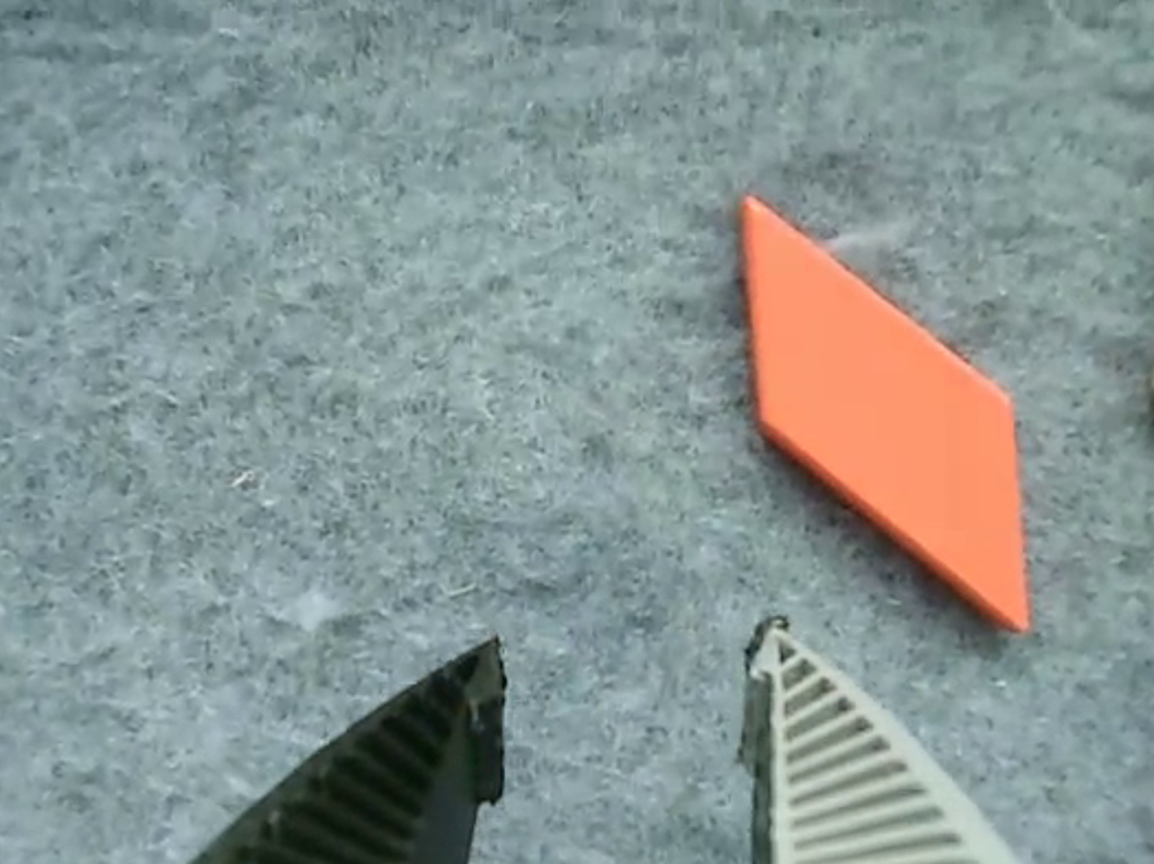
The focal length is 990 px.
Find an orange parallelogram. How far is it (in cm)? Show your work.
Position in the image: (885, 415)
Endpoints: (827, 485), (943, 342)
Size in the image = √((943 − 827)² + (485 − 342)²) = 184 px
True size ≈ 2.6 cm
Distance from the camera = focal length × true size ÷ size in the image = 990 × 2.6 ÷ 184 = 14.0 cm
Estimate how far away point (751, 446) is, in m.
0.15
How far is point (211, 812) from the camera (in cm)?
16.3
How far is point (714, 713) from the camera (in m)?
0.15
